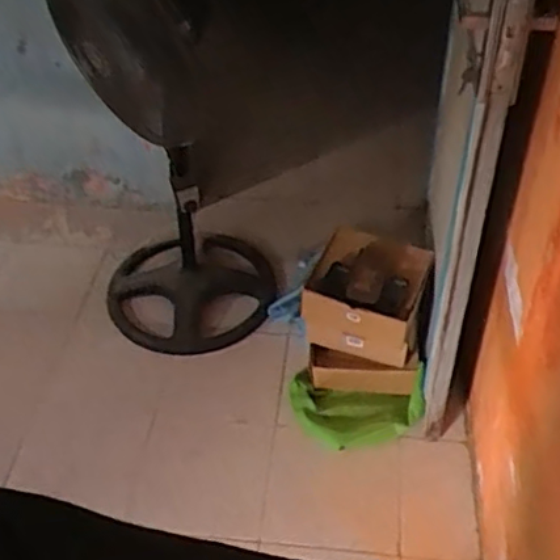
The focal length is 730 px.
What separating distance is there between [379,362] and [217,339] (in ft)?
1.520

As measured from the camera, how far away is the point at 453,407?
175.7cm

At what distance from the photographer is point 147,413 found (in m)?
1.963

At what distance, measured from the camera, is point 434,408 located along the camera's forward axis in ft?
5.519

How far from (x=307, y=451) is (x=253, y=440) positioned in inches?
5.53

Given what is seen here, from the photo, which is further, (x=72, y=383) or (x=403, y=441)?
(x=72, y=383)

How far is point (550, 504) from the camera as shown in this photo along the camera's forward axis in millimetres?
1060

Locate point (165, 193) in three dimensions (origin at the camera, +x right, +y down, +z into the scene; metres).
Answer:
(-0.348, -0.264, 2.224)

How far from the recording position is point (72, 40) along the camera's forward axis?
1482mm

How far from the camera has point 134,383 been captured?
78.40 inches

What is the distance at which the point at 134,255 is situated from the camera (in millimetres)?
2157

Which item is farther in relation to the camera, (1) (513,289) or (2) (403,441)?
(2) (403,441)

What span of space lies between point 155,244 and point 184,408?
52.0 centimetres

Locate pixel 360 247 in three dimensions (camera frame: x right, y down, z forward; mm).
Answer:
(195, -80, 1786)

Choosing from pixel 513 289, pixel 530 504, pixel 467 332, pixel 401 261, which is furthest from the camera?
pixel 401 261

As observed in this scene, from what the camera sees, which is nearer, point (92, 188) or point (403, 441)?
point (403, 441)

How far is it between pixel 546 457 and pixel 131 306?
50.02 inches

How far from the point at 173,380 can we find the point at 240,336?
211 millimetres

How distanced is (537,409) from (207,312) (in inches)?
42.31

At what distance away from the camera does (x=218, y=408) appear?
1882 millimetres

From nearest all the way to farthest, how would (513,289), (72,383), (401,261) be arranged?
(513,289) < (401,261) < (72,383)

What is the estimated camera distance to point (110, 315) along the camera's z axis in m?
2.090

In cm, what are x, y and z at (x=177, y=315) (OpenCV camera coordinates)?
(-28.5, 9.8, 204.9)
